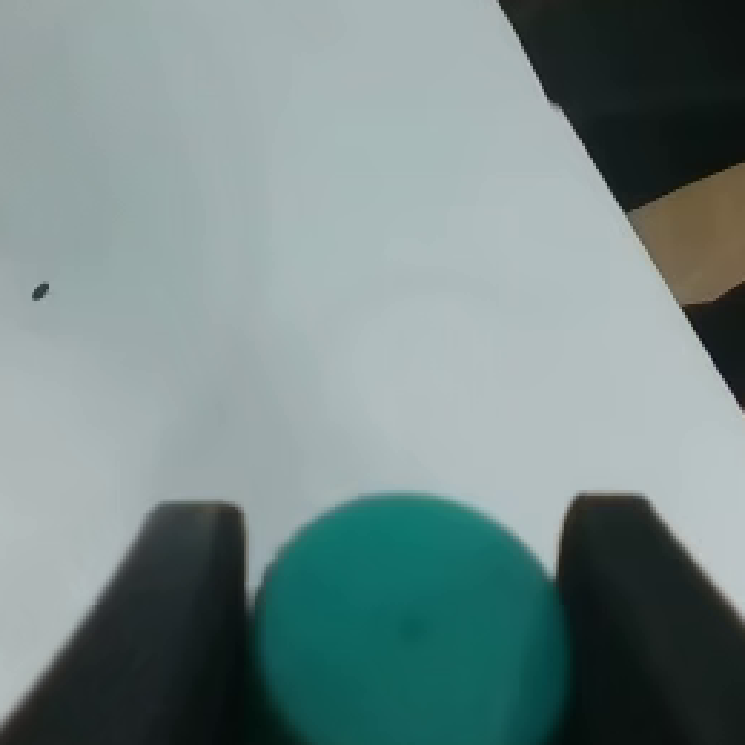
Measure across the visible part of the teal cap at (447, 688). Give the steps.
Actual size ≈ 1.9 cm
Opposite edges: (249, 675), (569, 697)
Size in the image = √((569 - 249)² + (697 - 675)²) = 321 px
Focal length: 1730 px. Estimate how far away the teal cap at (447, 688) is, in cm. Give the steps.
Depth = focal length × actual size / size in the image = 1730 × 1.9 / 321 = 10.2 cm
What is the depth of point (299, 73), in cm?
59.0
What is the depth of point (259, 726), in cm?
10.5
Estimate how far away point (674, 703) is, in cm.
8.5
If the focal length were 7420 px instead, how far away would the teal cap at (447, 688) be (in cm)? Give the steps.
Depth = focal length × actual size / size in the image = 7420 × 1.9 / 321 = 43.9 cm
